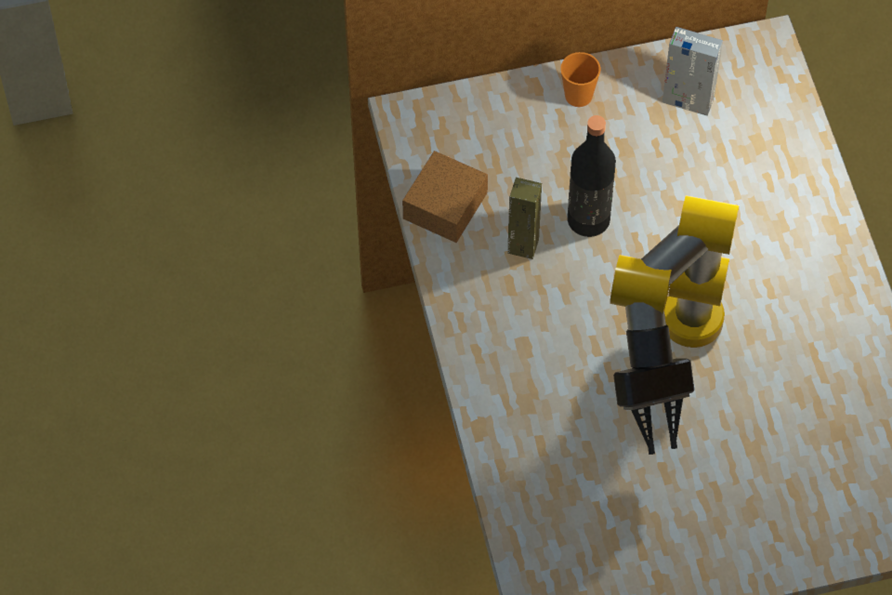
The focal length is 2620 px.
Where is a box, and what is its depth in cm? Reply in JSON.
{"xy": [445, 196], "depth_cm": 455.2}
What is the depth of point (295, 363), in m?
5.49
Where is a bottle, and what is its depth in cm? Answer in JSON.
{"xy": [591, 182], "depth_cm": 443.1}
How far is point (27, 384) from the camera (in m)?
5.46
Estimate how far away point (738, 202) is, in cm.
461.8
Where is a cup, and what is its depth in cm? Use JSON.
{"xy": [580, 78], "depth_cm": 472.8}
